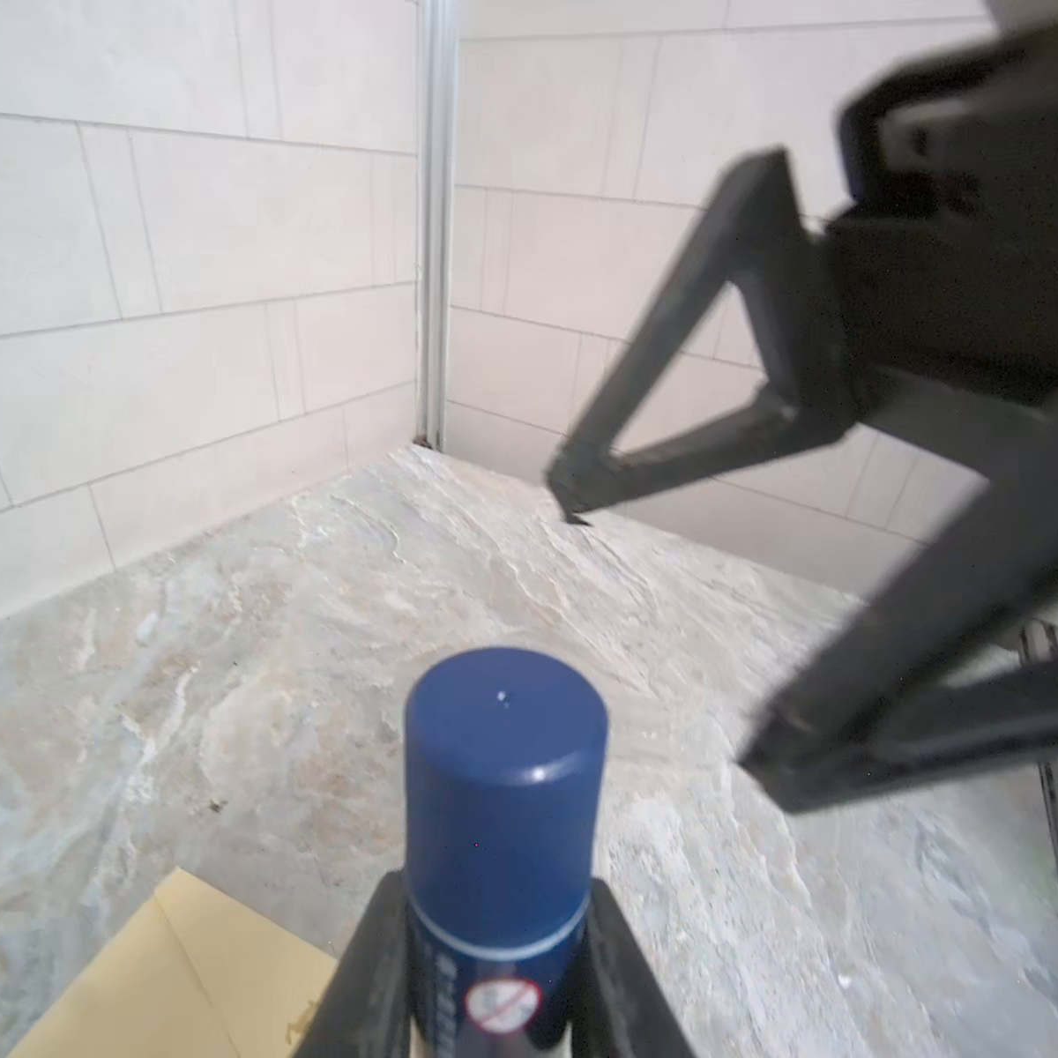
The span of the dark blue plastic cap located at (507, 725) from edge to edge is 0.9 in.
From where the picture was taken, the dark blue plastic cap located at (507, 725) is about 2.8 in away.
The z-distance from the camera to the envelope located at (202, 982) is 11.0 in.
